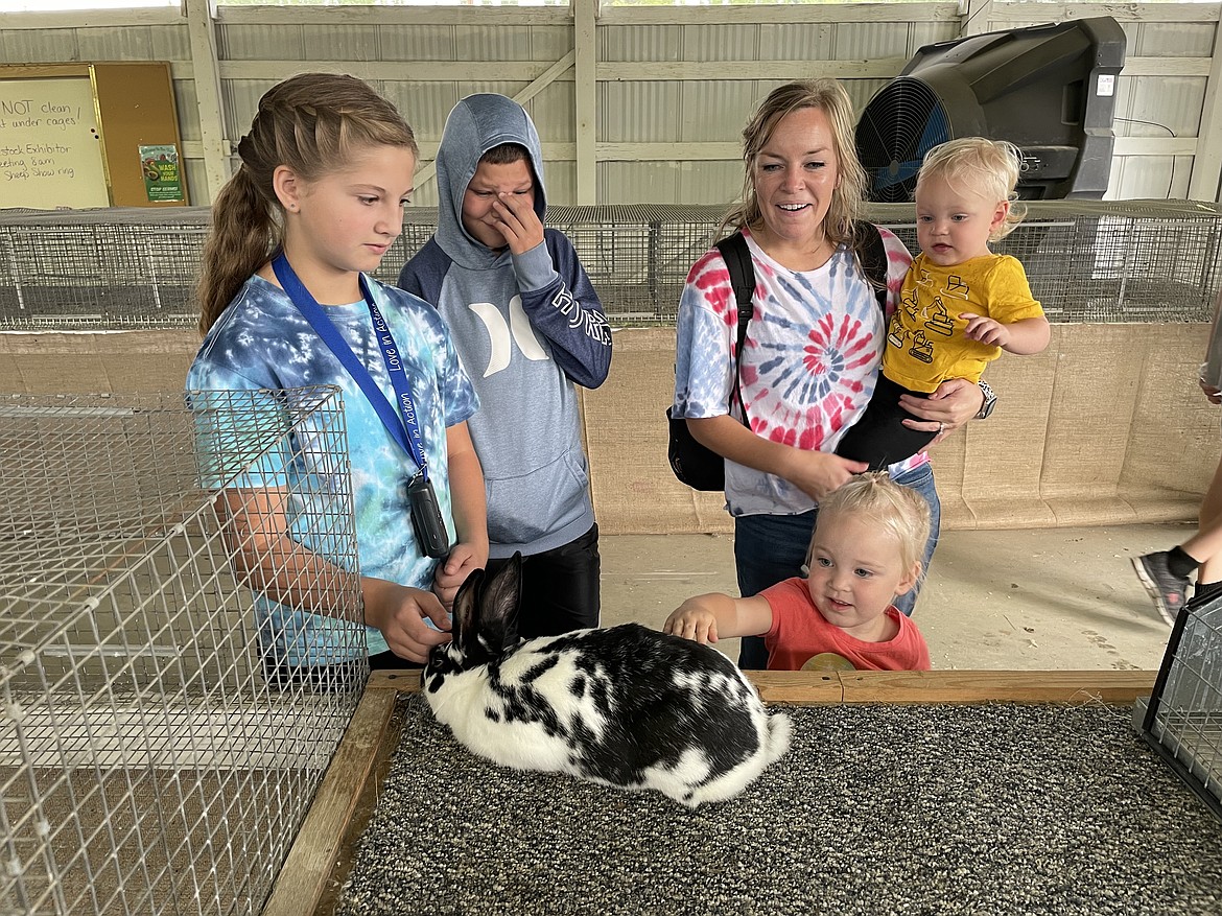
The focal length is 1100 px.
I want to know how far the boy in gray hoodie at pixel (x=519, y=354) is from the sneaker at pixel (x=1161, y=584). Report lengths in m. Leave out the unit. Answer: 1.16
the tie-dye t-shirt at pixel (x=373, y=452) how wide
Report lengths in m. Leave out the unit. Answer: 0.40
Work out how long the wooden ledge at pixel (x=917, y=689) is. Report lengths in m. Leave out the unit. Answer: 0.85
